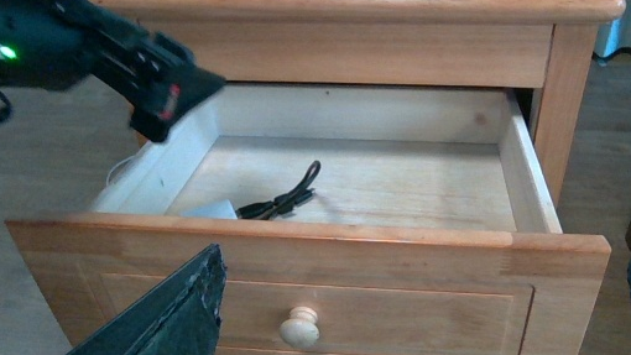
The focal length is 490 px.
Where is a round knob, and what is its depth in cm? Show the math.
Position in the image: (297, 330)
Edges: (300, 307), (300, 348)
Span in the image = 348 − 307 = 41 px
Physical span ≈ 2.5 cm
Distance = focal length × physical span ÷ span in the image = 490 × 2.5 ÷ 41 = 29.9 cm
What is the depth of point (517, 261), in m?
0.291
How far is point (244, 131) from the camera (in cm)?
59.4
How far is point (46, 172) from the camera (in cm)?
108.9
